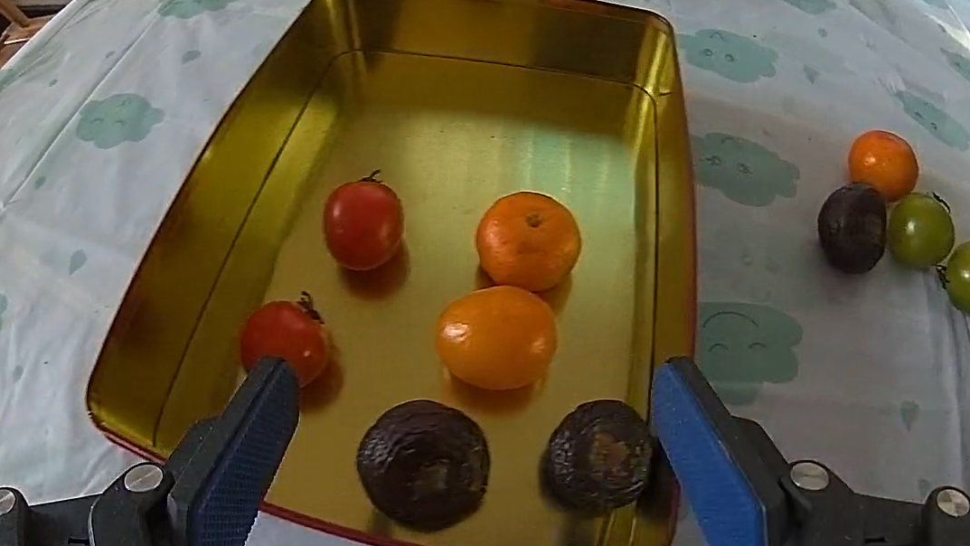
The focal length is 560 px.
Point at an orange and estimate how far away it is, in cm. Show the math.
Position in the image: (495, 334)
Opposite edges: (436, 338), (556, 338)
Span in pixels = 556 - 436 = 120 px
Real span ≈ 3.9 cm
Depth = focal length · real span / span in pixels = 560 · 3.9 / 120 = 18.2 cm
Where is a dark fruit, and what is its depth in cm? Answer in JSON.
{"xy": [852, 215], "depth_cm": 20.2}
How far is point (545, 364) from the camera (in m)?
0.177
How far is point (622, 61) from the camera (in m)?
0.271
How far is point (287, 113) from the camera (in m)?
0.253
